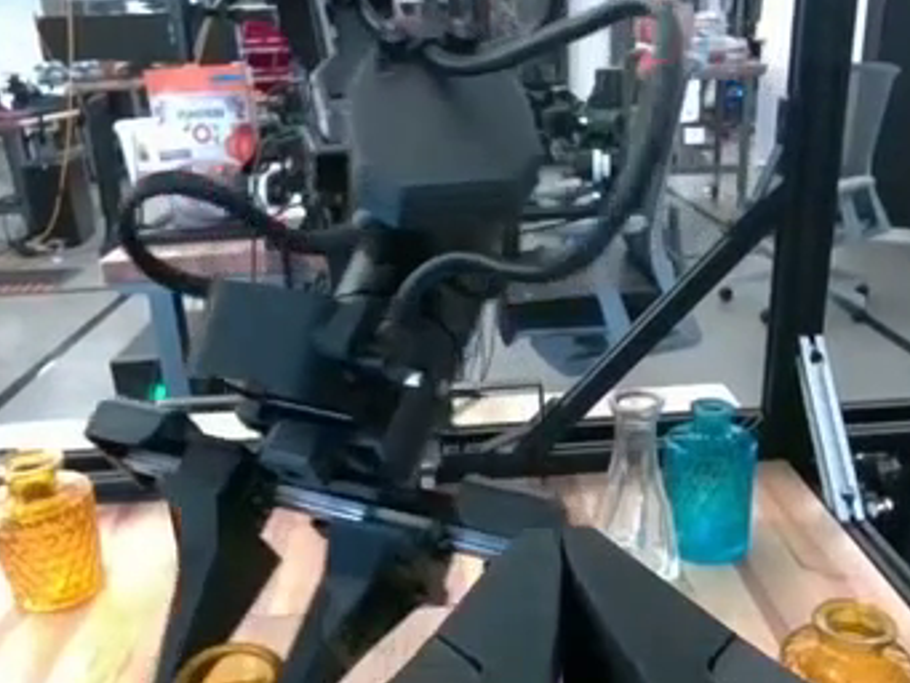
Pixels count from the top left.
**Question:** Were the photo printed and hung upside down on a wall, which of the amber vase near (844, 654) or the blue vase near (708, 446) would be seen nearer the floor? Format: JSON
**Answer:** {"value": "the blue vase"}

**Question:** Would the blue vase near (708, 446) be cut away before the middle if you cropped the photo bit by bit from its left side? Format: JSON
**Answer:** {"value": "no"}

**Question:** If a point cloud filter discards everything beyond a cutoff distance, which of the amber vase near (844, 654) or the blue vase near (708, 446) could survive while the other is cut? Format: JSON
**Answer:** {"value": "the amber vase"}

